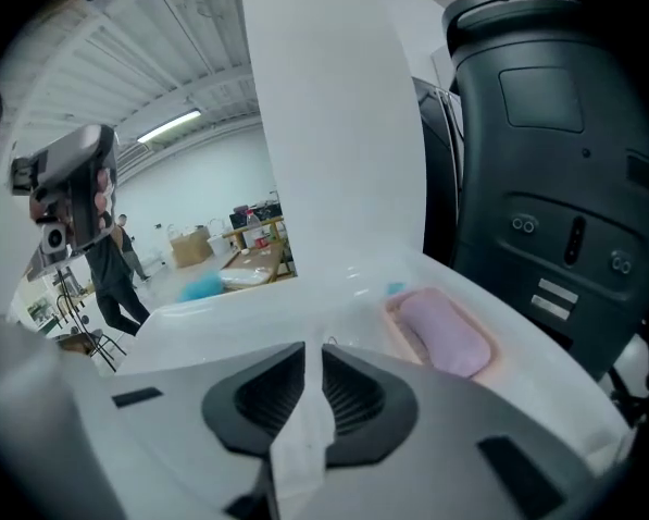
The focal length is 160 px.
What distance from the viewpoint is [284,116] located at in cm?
16.2

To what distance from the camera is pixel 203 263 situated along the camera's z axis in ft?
9.772

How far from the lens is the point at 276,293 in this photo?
0.757 feet

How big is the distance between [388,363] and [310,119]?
0.838 ft

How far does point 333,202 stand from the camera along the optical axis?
22.3 cm

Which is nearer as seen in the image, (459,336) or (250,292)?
(459,336)

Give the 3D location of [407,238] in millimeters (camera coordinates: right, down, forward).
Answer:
(145, -38, 270)

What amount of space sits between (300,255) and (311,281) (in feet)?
0.142

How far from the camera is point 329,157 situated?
194 millimetres

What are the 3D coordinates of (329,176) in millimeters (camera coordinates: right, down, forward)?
(8, -111, 206)

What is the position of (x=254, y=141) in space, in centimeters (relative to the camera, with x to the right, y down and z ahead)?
(-149.5, -260.5, 299.1)

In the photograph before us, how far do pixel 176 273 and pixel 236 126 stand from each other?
3.351 m

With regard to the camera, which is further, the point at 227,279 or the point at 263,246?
the point at 263,246

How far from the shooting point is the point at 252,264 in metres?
0.686

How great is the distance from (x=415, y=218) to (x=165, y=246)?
4.743 metres

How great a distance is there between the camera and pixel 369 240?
25.8cm

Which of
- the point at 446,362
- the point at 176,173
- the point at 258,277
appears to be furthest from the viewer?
the point at 176,173

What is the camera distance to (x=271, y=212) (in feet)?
4.259

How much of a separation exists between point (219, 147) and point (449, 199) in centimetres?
435.4

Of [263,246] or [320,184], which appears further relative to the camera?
[263,246]

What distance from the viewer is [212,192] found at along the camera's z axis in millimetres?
3200

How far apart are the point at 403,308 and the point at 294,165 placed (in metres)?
0.209

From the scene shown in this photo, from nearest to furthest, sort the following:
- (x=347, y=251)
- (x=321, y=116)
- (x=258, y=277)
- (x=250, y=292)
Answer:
1. (x=321, y=116)
2. (x=250, y=292)
3. (x=347, y=251)
4. (x=258, y=277)
